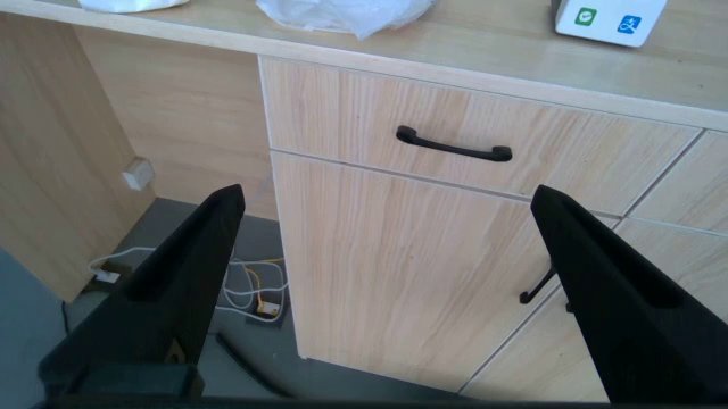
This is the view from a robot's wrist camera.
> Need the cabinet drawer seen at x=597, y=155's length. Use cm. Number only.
41
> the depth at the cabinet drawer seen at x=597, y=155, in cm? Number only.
38
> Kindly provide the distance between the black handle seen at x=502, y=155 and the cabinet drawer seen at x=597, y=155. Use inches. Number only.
4
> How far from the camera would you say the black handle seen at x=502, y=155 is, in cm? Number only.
39
